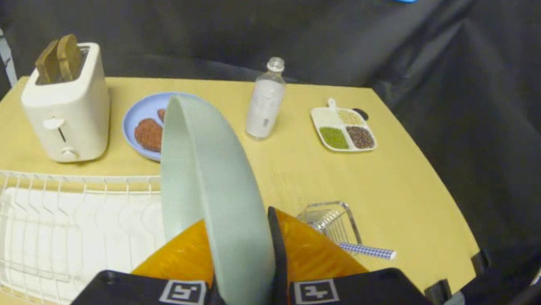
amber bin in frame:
0
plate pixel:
<215, 197>
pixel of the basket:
<330, 219>
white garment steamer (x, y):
no white garment steamer visible
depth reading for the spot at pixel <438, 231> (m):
0.516
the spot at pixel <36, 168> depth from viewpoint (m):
0.358
